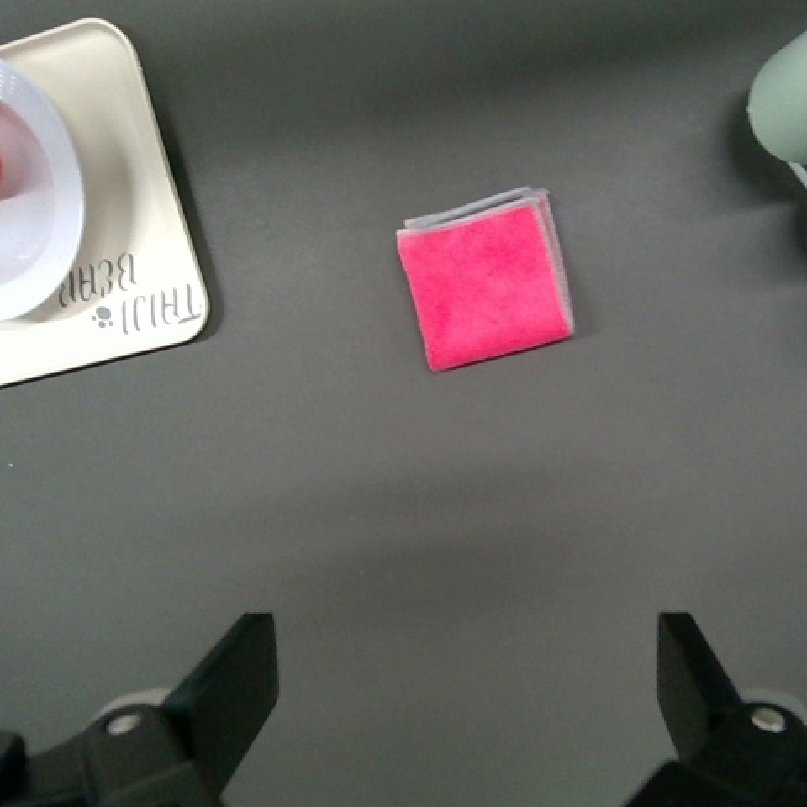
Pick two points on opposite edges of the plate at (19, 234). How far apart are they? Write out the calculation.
True span ≈ 19.8 cm
Edges: (20, 71), (20, 315)
Apparent span = 315 - 71 = 244 px
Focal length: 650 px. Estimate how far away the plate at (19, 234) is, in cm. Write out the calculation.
Depth = focal length * true span / apparent span = 650 * 19.8 / 244 = 52.7 cm
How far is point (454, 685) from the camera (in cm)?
60.5
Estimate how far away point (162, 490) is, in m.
0.61
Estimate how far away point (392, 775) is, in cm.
63.2
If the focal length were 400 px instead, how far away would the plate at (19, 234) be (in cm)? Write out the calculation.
Depth = focal length * true span / apparent span = 400 * 19.8 / 244 = 32.5 cm
